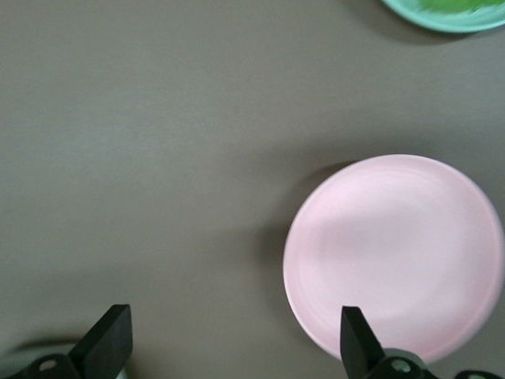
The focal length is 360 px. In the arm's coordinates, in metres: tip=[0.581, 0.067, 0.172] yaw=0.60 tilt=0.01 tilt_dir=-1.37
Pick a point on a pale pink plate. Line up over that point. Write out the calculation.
Pale pink plate: pixel (395, 254)
Spot straight below the gripper: (248, 239)
Gap right in the picture ≈ 0.140 m
Gap up in the picture ≈ -0.016 m
Picture right, in the arm's axes = (cos(yaw), sin(yaw)) = (cos(0.60), sin(0.60)) = (0.825, 0.565)
Picture up, in the arm's axes = (-sin(yaw), cos(yaw)) = (-0.565, 0.825)
Move = gap right × picture right + gap up × picture up = 0.140 × (0.825, 0.565) + (-0.016) × (-0.565, 0.825) = (0.125, 0.066) m
New position = tip + move = (0.581, 0.067) + (0.125, 0.066) = (0.706, 0.133) m
Length of the move = √(0.125² + 0.066²) = 0.141 m
Lined up to begin with (within 0.02 m)? 0.141 ≥ 0.02, so no
